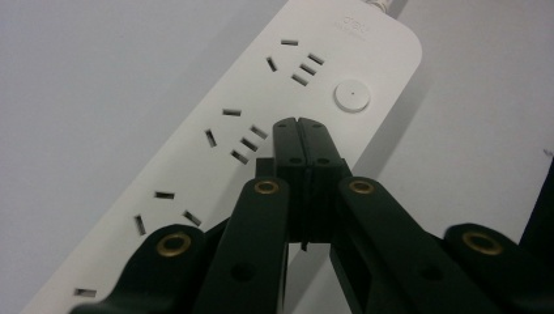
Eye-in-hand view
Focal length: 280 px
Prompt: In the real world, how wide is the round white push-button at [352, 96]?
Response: 0.014m

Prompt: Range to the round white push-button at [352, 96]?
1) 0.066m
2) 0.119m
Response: 2) 0.119m

